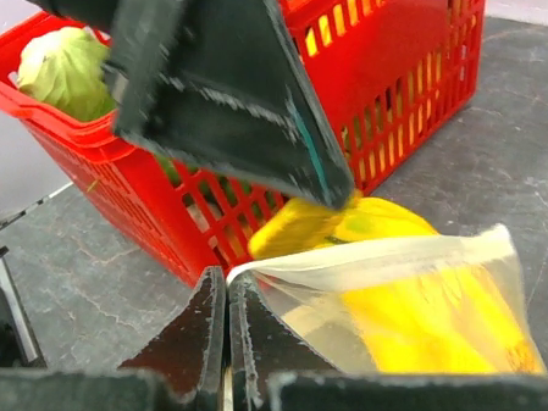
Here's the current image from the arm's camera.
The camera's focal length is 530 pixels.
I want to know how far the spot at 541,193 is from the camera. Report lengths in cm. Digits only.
48.5
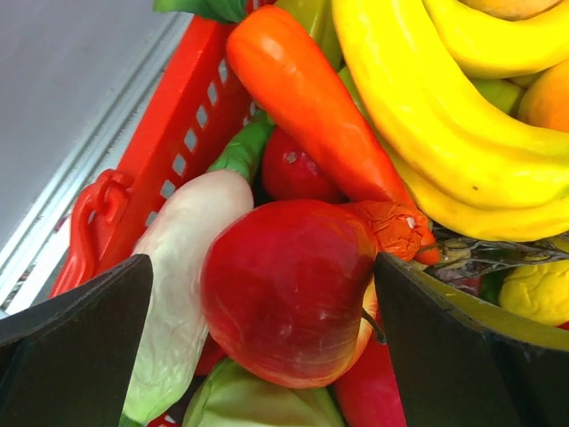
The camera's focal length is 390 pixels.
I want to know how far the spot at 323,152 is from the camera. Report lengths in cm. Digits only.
20.4
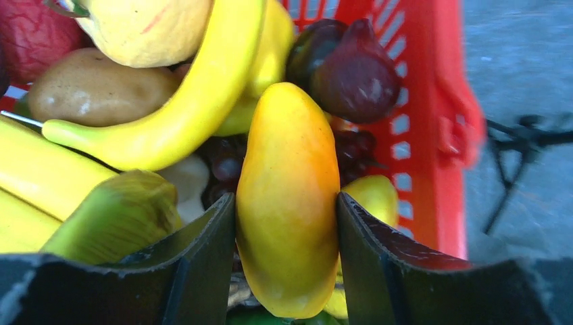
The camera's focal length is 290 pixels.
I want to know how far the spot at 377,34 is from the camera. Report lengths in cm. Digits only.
20.0
